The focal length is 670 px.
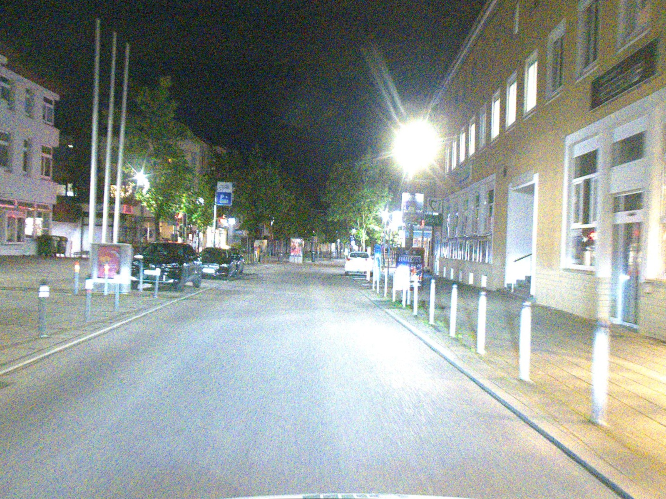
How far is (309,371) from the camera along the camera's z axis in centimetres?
842

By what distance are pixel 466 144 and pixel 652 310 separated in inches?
892

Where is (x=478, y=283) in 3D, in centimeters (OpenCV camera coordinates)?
(639, 144, 2963)

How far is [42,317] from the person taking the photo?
12.7 meters

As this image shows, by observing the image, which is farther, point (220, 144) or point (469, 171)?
point (220, 144)

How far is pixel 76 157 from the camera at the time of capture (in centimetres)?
5817

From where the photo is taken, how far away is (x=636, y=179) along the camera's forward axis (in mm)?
13903

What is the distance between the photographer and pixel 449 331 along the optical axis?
12.9m

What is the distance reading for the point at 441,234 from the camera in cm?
4230

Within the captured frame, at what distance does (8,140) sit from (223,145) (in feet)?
71.6

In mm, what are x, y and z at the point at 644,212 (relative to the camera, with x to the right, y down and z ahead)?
(6131, -700, 13337)

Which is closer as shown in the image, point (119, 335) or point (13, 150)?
point (119, 335)

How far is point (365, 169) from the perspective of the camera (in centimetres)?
5680

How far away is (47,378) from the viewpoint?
7438 mm

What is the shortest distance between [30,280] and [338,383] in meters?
19.1

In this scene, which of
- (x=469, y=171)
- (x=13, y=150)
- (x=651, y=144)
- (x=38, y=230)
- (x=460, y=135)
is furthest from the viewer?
(x=38, y=230)

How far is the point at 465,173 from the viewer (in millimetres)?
33525

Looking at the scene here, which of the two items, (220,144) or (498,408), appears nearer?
(498,408)

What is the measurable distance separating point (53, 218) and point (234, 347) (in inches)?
1727

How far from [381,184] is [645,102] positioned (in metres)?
44.4

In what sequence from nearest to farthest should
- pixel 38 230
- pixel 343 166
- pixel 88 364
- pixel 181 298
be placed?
pixel 88 364
pixel 181 298
pixel 38 230
pixel 343 166

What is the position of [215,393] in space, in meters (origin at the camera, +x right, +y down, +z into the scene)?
(-1.23, 1.44, 7.03)

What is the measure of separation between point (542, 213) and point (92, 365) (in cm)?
1511
